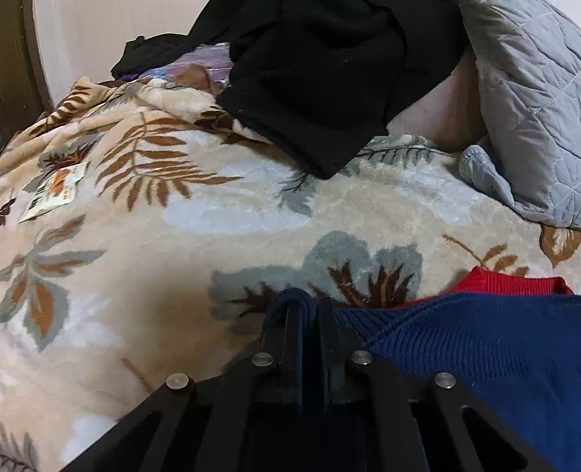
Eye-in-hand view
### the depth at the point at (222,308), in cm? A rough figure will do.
16 centimeters

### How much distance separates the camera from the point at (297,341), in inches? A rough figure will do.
3 inches

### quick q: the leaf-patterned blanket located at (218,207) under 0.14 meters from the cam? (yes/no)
no

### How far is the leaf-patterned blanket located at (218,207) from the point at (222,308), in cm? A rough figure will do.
9 centimeters

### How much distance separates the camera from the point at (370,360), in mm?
73 millimeters

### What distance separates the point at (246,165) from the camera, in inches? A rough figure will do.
10 inches

